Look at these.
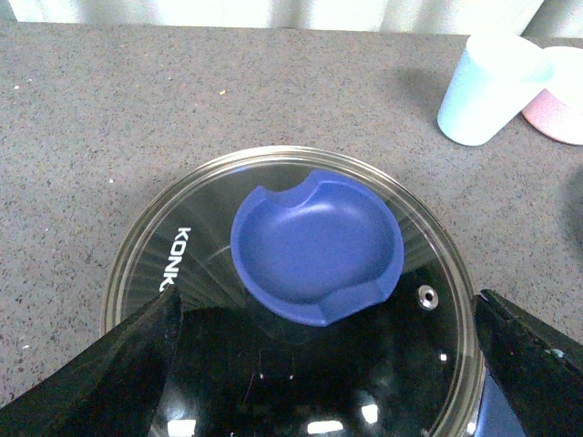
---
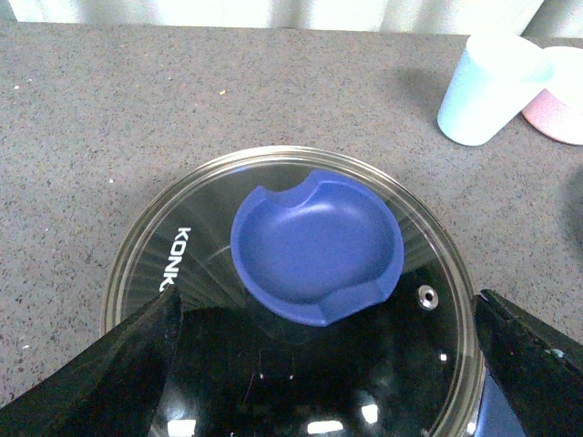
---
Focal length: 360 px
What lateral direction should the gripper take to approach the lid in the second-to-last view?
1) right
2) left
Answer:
1
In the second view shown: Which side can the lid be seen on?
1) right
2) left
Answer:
1
